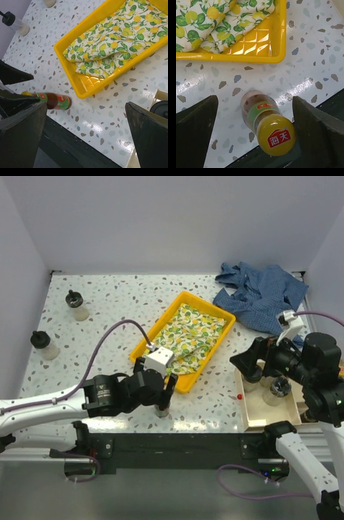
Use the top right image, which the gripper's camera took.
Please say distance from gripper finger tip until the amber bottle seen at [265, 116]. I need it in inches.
0.8 in

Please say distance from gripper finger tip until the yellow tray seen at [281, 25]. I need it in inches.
6.5 in

